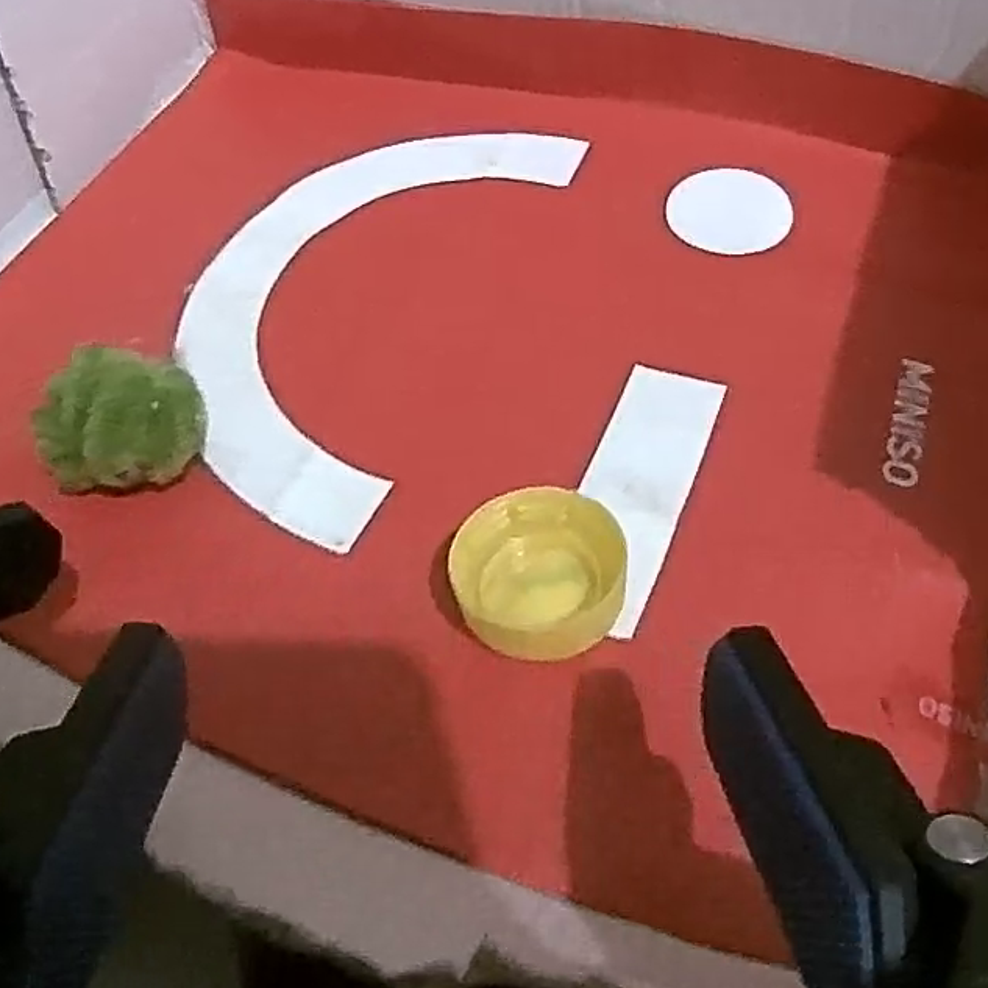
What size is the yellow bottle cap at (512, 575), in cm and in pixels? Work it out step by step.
True span ≈ 3.1 cm
Endpoints: (445, 575), (626, 575)
Span in the image = 626 - 445 = 181 px
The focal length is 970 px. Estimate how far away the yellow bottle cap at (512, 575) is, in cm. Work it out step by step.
Distance = focal length · true span / span in the image = 970 · 3.1 / 181 = 16.6 cm
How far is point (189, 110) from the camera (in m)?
0.293
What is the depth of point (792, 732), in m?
0.091
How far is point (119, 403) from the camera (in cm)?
18.0
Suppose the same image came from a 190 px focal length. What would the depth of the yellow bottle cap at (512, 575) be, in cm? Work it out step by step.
Distance = focal length · true span / span in the image = 190 · 3.1 / 181 = 3.3 cm
